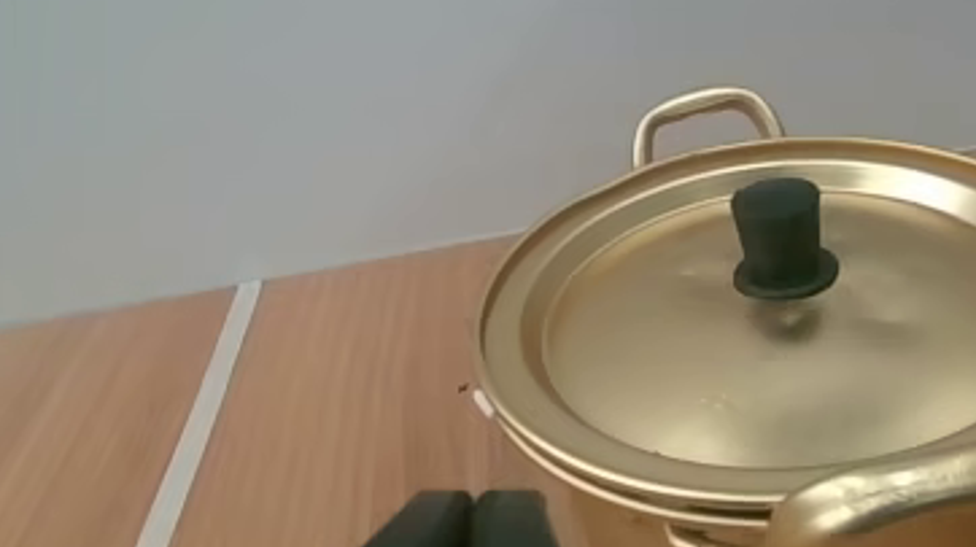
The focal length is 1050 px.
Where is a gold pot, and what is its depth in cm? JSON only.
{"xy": [802, 367], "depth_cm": 24.9}
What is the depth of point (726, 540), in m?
0.225
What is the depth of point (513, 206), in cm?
49.0
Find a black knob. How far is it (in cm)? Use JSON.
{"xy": [783, 268], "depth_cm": 27.0}
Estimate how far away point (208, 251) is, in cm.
48.8
